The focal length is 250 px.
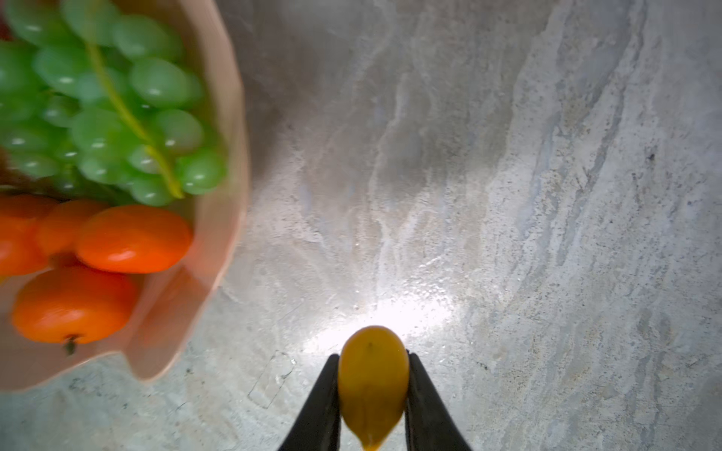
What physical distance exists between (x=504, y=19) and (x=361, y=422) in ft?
0.585

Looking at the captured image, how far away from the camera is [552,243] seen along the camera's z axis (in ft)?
0.498

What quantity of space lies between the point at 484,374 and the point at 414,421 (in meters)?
0.126

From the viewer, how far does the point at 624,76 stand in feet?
0.426

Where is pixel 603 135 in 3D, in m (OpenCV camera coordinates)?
(0.125, -0.044, 0.137)

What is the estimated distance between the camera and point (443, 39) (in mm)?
136

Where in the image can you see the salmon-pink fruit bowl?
(222, 218)

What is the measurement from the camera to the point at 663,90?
5.08 inches

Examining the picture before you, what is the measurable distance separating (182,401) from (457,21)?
12.89 inches

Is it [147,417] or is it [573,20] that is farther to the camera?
[147,417]

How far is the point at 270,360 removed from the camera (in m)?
0.195

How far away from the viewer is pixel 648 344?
0.520 ft

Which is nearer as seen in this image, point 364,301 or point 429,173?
point 429,173

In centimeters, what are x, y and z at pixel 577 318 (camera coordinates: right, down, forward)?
(12.9, 5.7, 16.0)

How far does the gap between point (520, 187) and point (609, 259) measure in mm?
67

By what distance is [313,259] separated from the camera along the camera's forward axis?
0.565 ft

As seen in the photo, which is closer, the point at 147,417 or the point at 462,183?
the point at 462,183

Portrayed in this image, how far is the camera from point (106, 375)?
0.718 ft
